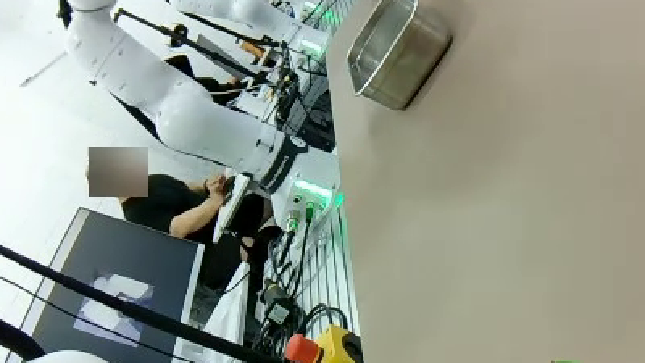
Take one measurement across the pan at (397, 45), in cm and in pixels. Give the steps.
Real span ≈ 11.7 cm
Edge pixels: (368, 98), (424, 8)
Span in the image = √((424 − 368)² + (98 − 8)²) = 106 px
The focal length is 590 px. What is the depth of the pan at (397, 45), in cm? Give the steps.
Distance = focal length × real span ÷ span in the image = 590 × 11.7 ÷ 106 = 65.1 cm
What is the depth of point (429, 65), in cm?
61.9
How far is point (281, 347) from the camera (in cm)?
108.9
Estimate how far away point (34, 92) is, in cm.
365.6
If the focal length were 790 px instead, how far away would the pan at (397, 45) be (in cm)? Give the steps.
Distance = focal length × real span ÷ span in the image = 790 × 11.7 ÷ 106 = 87.2 cm
